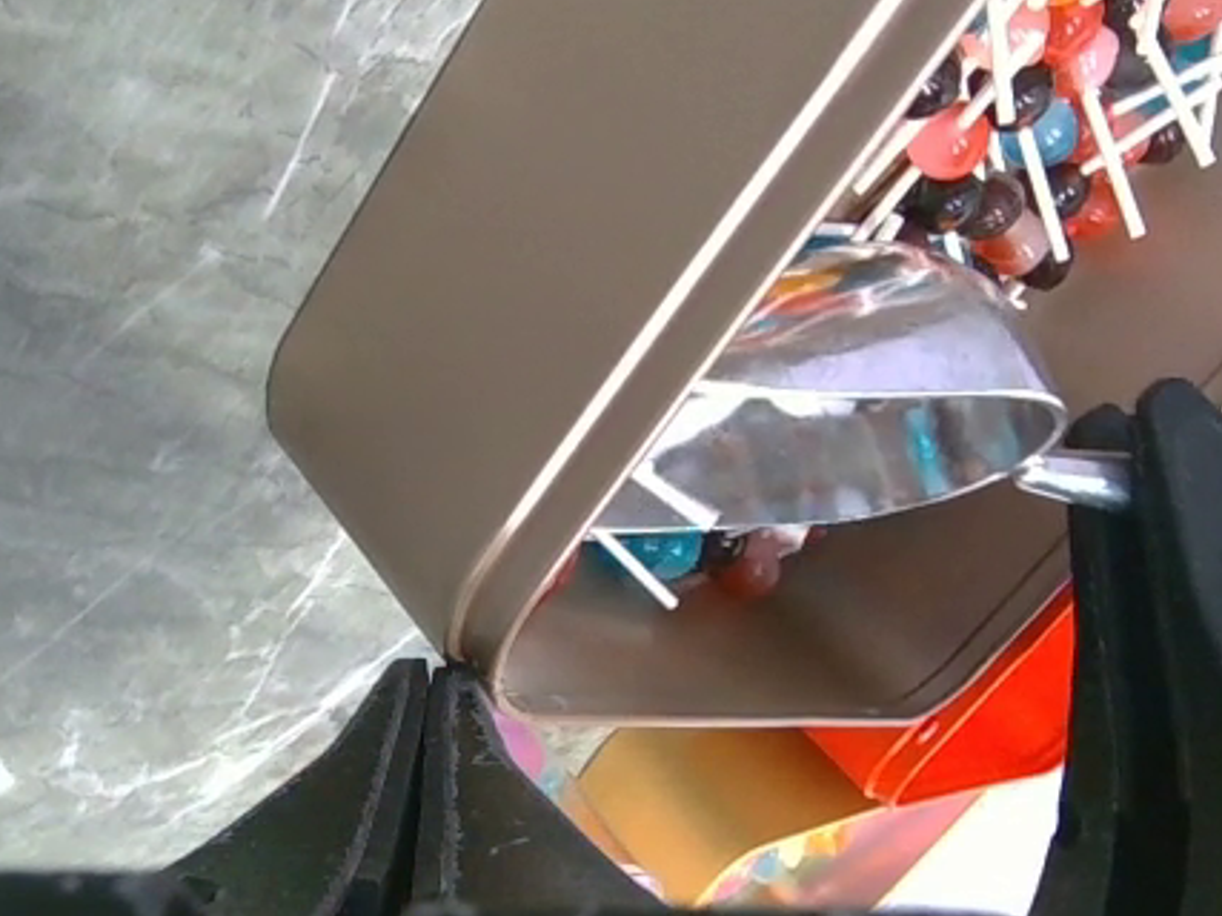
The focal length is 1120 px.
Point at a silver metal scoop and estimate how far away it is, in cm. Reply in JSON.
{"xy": [880, 390], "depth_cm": 16.1}
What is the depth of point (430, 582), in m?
0.146
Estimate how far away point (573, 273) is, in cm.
13.5
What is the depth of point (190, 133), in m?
0.135
